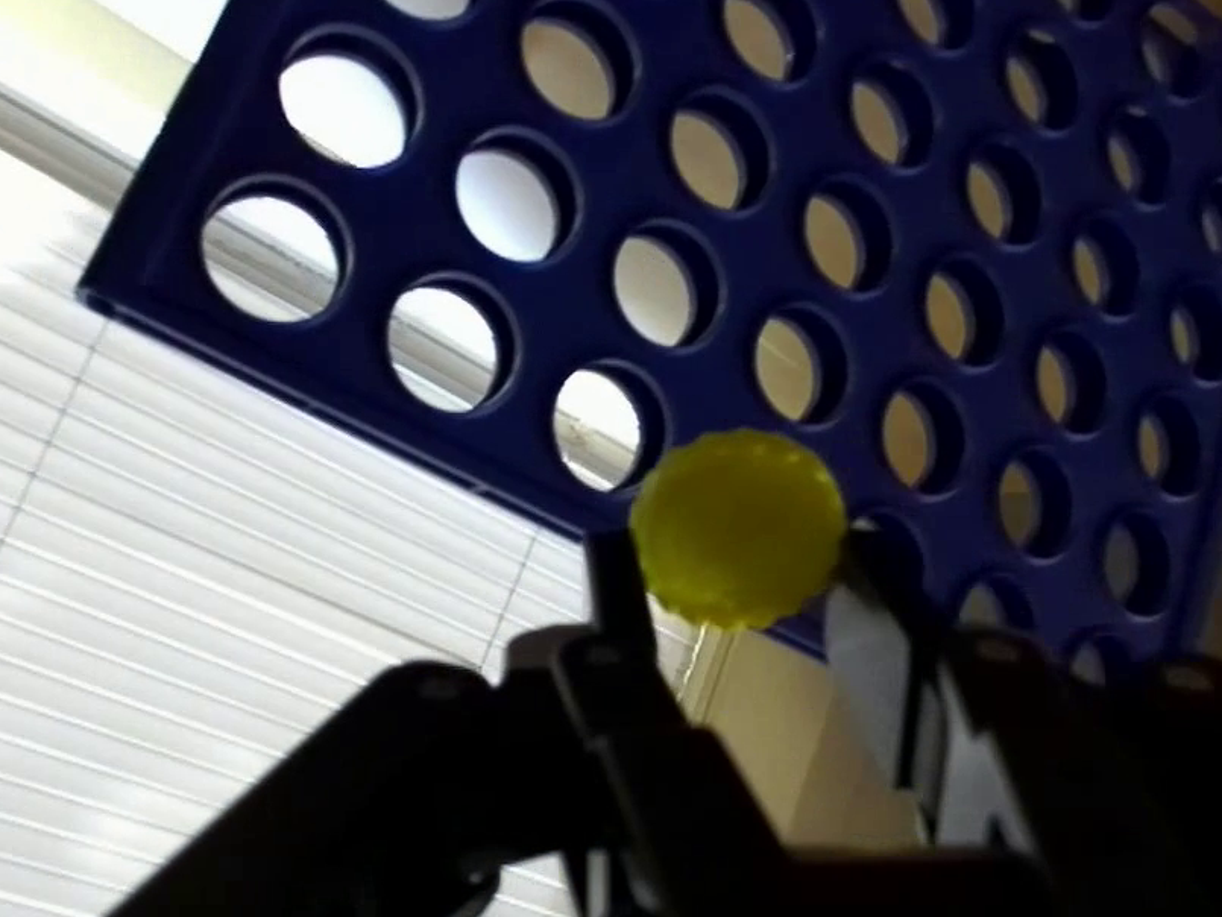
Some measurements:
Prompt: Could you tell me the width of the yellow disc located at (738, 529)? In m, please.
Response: roughly 0.030 meters

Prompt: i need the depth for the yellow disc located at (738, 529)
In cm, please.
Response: roughly 15.9 centimeters

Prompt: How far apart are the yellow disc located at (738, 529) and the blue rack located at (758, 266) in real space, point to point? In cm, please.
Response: roughly 9.5 centimeters

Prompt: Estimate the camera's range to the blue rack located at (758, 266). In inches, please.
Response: roughly 9.3 inches

